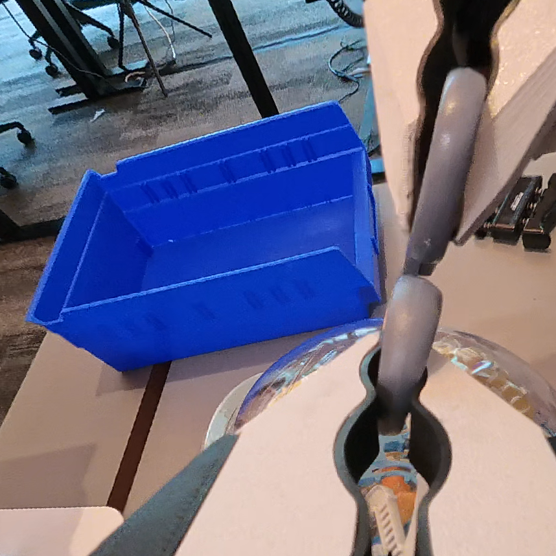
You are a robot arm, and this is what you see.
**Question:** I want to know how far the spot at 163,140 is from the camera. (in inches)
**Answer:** 106.3 in

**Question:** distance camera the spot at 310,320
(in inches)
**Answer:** 19.2 in

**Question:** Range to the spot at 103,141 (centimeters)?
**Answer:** 291.0 cm

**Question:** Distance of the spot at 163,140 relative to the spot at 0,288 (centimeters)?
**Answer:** 92.7 cm

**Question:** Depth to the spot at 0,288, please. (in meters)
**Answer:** 2.362 m

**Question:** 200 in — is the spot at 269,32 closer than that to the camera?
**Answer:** yep

